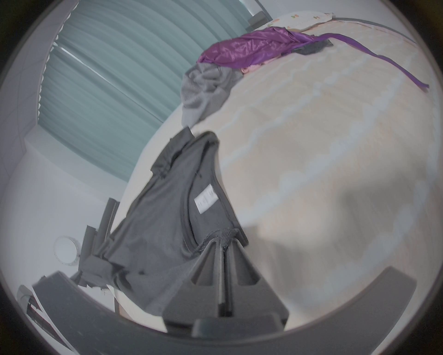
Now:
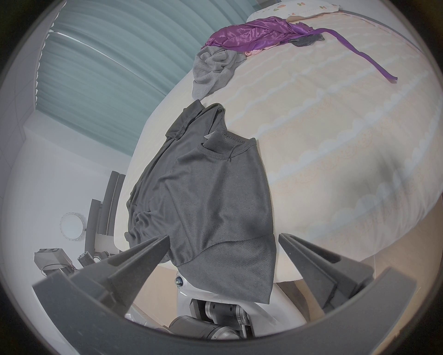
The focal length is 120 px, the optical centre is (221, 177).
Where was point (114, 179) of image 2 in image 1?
[110, 206]
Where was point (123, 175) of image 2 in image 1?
[118, 203]
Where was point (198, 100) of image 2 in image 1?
[187, 128]
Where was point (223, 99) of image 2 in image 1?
[217, 127]
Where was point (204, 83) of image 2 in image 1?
[194, 107]
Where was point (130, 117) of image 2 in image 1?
[128, 143]
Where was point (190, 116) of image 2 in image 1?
[175, 148]
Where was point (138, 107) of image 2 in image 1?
[135, 134]
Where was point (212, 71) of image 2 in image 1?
[203, 91]
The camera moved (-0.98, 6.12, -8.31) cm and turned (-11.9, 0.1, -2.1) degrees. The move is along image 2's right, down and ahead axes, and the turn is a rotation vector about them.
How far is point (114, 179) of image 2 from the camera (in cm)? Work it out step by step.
In image 1: (110, 206)
Lens distortion: too large to triangulate
Depth ≈ 185.8 cm
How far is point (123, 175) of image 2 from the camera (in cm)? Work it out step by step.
In image 1: (118, 203)
Lens distortion: too large to triangulate
Depth ≈ 202.5 cm
